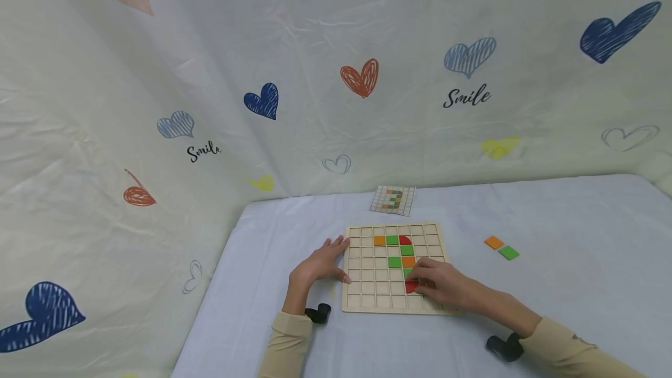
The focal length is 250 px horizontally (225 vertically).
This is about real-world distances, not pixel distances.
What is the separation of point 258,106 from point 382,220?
1.378 ft

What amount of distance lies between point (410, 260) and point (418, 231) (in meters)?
0.082

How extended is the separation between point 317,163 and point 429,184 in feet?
1.033

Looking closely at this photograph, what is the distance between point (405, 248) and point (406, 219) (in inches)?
3.39

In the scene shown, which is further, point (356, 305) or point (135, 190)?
point (356, 305)

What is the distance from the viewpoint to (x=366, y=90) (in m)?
0.513

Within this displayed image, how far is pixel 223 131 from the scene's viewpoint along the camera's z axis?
1.878 feet

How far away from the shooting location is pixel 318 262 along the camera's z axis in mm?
467

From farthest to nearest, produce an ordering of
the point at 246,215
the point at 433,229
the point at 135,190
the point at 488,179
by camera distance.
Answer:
the point at 246,215
the point at 488,179
the point at 433,229
the point at 135,190

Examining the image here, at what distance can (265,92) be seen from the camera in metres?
0.523

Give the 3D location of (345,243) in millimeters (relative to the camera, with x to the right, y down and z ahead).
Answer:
(42, 147, 597)

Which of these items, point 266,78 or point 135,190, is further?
point 266,78

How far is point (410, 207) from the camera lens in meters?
0.632

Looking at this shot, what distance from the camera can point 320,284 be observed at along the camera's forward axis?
52.9 centimetres

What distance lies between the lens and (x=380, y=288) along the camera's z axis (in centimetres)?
50.8

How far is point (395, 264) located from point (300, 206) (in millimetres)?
331

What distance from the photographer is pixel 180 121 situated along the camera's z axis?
520 mm

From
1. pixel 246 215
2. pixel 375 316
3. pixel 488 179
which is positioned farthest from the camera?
pixel 246 215

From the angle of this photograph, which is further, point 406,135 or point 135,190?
point 406,135

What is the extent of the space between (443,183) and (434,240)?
203 mm

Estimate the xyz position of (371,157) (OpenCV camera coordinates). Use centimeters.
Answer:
(11.5, -9.4, 65.3)

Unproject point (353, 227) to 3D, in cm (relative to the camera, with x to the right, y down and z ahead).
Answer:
(6.4, 10.9, 62.9)

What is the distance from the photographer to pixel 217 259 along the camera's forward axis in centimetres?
66.5
